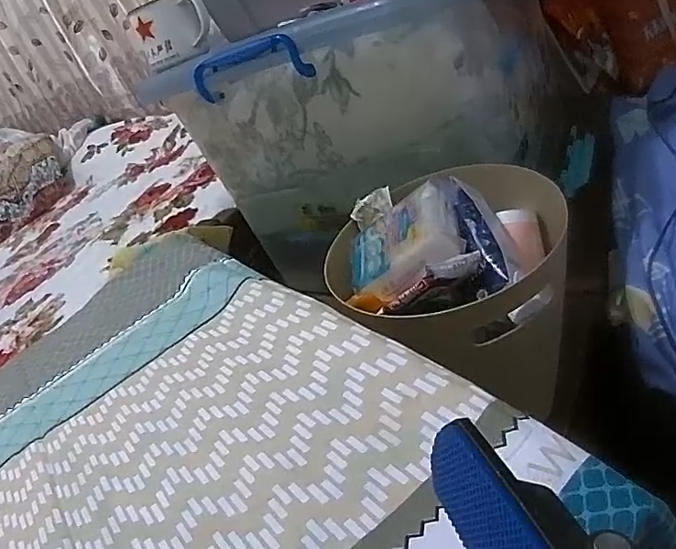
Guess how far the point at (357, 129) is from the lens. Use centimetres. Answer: The depth is 61 cm.
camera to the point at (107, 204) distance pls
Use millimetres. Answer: I'd say 1271 mm.
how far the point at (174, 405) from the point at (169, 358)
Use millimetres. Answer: Looks like 69 mm.
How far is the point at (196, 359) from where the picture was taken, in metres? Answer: 0.44 m.
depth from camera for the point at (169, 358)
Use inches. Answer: About 18 in.
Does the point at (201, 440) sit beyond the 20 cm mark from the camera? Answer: yes
